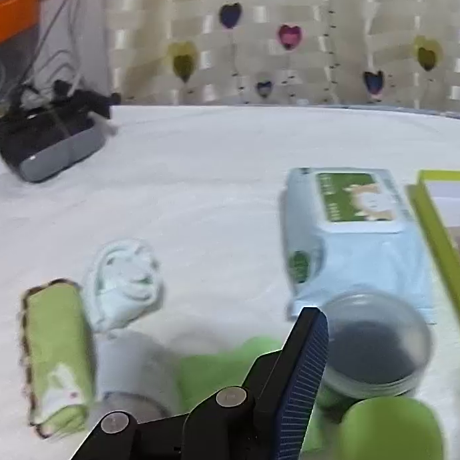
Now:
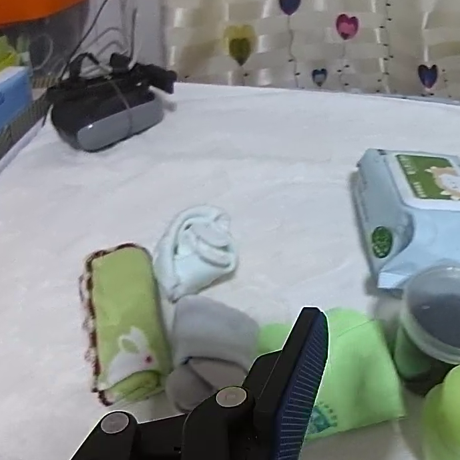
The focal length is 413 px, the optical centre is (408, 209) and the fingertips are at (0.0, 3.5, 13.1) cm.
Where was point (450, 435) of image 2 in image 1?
out of view
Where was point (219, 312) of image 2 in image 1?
[143, 345]
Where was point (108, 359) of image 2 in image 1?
[41, 394]
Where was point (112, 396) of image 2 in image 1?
[47, 429]
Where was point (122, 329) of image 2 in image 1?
[52, 365]
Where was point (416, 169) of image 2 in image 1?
[335, 189]
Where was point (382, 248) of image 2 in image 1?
[301, 273]
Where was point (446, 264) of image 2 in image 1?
[359, 290]
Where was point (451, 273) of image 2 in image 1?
[361, 300]
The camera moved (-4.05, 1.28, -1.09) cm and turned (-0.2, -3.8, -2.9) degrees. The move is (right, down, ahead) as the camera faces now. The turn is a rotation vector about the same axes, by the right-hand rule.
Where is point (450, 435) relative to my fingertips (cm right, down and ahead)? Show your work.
In image 1: out of view, so can't triangulate
Depth by eye ≈ 17.0 cm
Right of the camera ≈ 1.9 cm
Down from the camera ≈ 10.5 cm
From the fingertips = (right, down, depth) - fingertips = (1.9, 10.5, 17.0) - (0.0, 3.5, 13.1) = (1.9, 7.0, 3.9) cm
If I closed now, would that point be between the fingertips? no
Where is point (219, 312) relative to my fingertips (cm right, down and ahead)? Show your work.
In image 1: (143, 345)
Lens distortion: too large to triangulate
Depth by eye ≈ 19.6 cm
Right of the camera ≈ -9.9 cm
Down from the camera ≈ 5.4 cm
From the fingertips = (right, down, depth) - fingertips = (-9.9, 5.4, 19.6) - (0.0, 3.5, 13.1) = (-9.9, 1.9, 6.5) cm
If I closed now, would that point be between the fingertips? no
